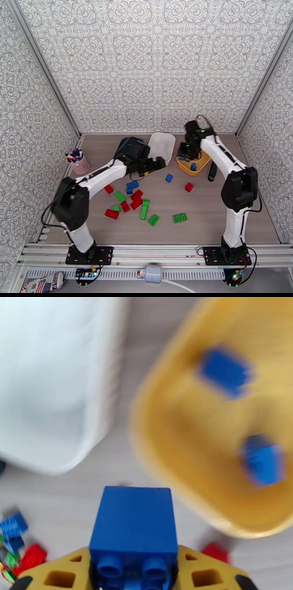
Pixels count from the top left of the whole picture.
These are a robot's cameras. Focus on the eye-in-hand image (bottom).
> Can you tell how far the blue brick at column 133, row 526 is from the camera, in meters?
0.072m
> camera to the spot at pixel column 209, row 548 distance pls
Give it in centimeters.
22.2cm
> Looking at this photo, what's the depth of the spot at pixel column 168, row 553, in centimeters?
6.2cm
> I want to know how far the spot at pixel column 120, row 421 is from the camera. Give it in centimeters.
22.9cm
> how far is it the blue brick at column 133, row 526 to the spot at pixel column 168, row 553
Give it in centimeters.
1.6cm
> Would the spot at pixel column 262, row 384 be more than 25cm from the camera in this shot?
No
